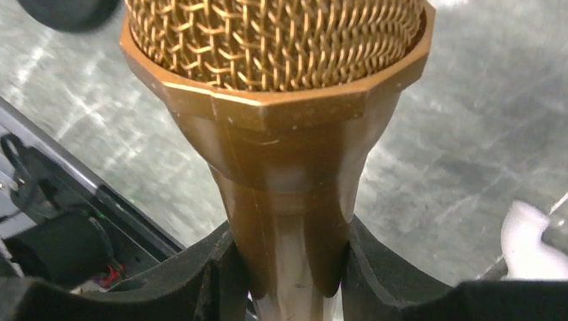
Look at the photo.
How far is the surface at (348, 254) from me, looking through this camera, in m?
0.099

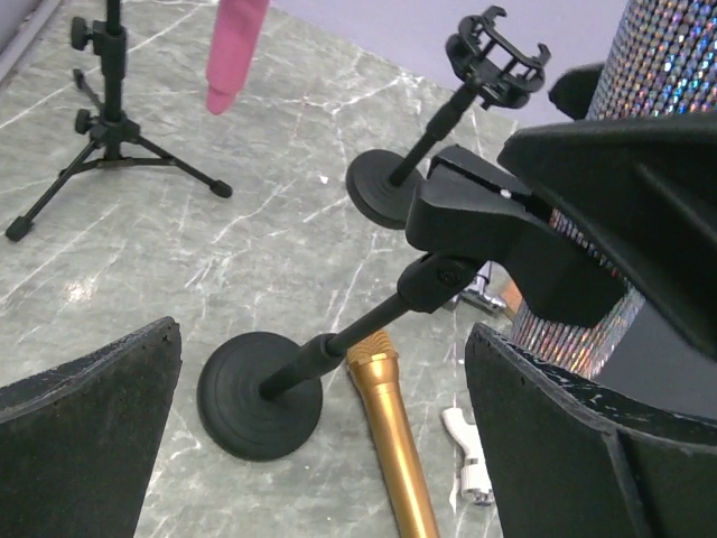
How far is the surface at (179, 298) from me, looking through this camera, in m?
0.431

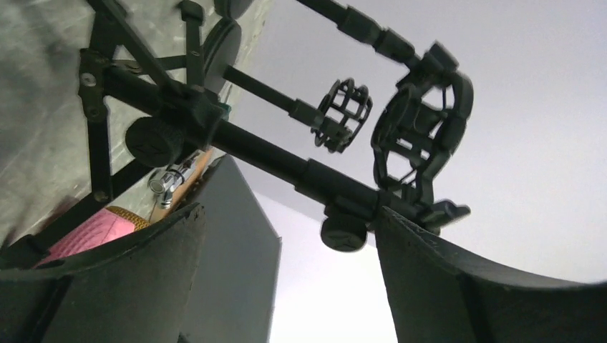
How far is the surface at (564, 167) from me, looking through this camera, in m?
0.676

